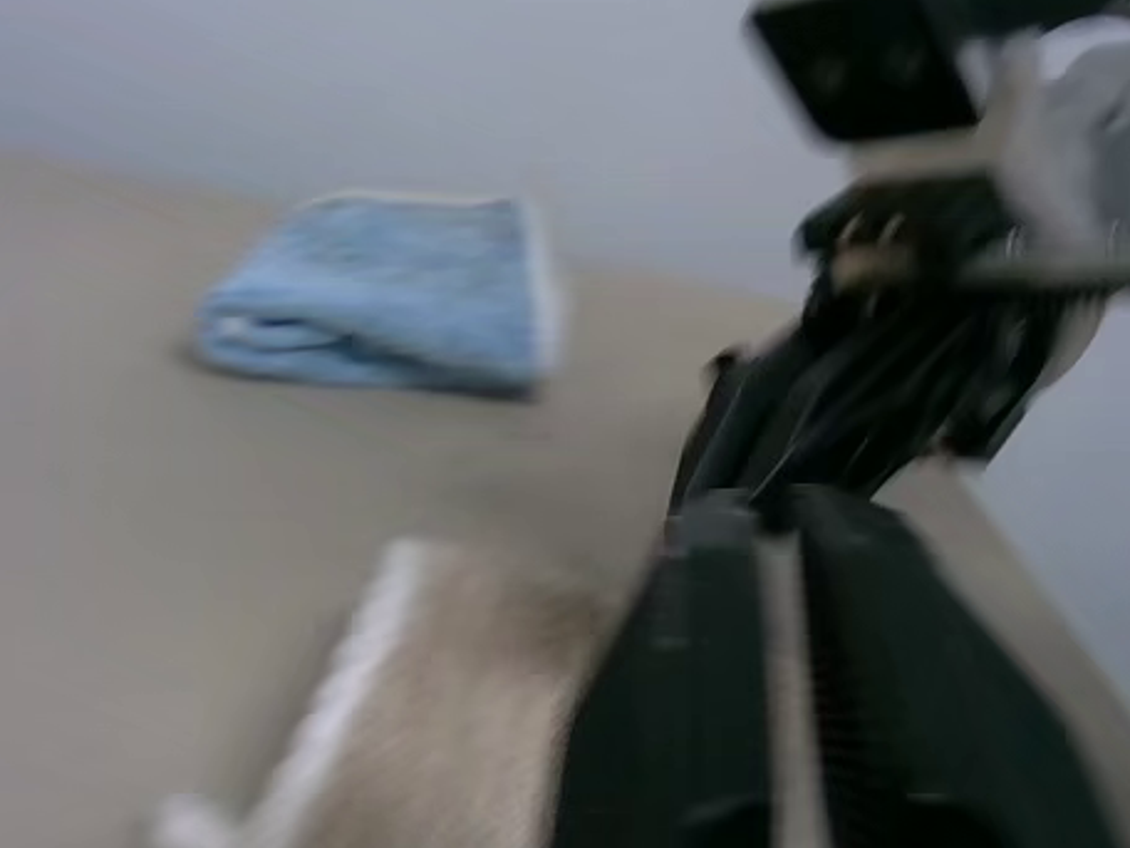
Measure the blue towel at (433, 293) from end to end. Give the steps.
Real size ≈ 13.7 cm
Edges: (221, 283), (553, 300)
Apparent size = √((553 - 221)² + (300 - 283)²) = 332 px
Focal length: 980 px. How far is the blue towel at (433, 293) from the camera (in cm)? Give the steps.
Depth = focal length × real size / apparent size = 980 × 13.7 / 332 = 40.4 cm
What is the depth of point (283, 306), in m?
0.40
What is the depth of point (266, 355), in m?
0.39
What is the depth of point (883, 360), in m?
0.21
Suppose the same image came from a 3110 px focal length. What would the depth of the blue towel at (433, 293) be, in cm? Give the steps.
Depth = focal length × real size / apparent size = 3110 × 13.7 / 332 = 128.3 cm
